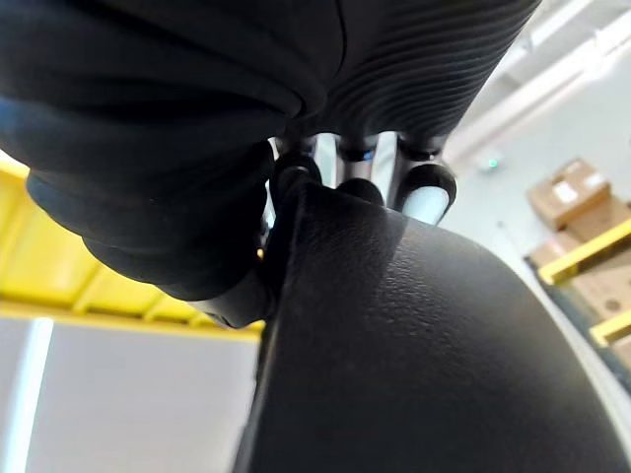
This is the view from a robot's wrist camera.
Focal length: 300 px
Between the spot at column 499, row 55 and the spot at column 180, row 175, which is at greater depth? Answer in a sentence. The more distant is the spot at column 499, row 55.
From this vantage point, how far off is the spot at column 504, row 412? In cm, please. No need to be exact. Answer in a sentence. It's roughly 6cm from the lens.
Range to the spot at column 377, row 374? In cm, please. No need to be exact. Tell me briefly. Looks like 6cm.
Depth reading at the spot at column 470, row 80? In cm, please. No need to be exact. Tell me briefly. Estimated at 9cm.
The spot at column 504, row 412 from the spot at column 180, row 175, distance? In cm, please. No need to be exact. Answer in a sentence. I'd say 8cm.
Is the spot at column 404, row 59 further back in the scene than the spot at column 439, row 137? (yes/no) No
